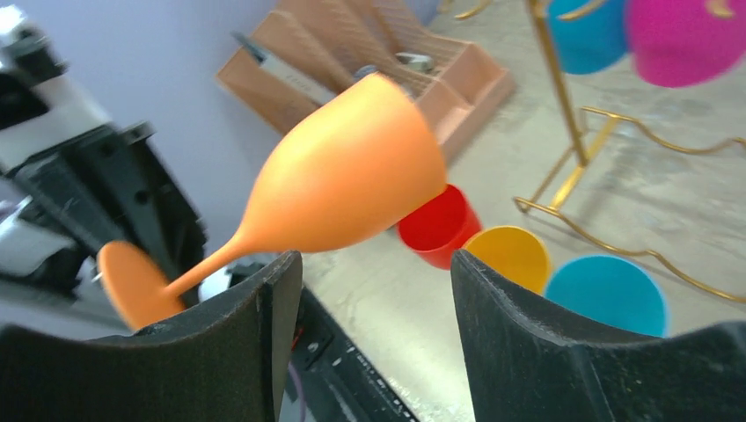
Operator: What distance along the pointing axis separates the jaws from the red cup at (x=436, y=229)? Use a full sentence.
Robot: The forward distance from the fingertips along the approach axis to the red cup at (x=436, y=229) is 19.2 cm.
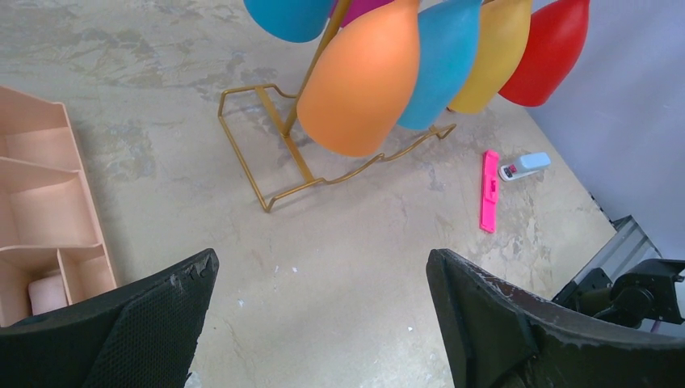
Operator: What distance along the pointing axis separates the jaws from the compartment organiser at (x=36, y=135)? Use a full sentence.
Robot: The forward distance from the fingertips along the approach axis to the compartment organiser at (x=36, y=135) is 21.6 cm.
